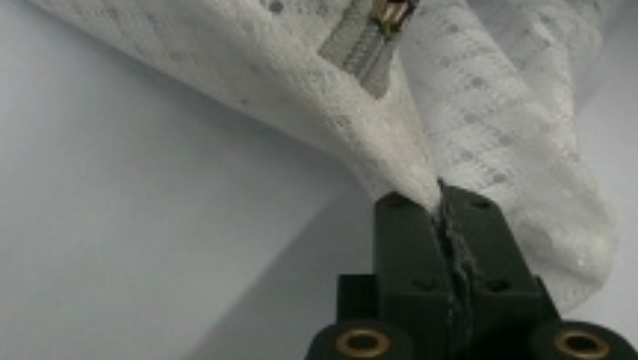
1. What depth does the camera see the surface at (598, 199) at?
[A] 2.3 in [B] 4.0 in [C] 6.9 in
[B]
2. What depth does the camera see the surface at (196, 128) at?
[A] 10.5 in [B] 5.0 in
[B]
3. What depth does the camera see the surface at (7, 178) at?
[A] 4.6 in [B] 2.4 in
[A]
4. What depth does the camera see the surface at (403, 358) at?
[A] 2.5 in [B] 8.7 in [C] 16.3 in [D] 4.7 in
[A]
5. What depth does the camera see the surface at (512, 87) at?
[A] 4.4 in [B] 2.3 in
[A]
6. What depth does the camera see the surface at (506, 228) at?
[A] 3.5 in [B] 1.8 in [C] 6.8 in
[A]
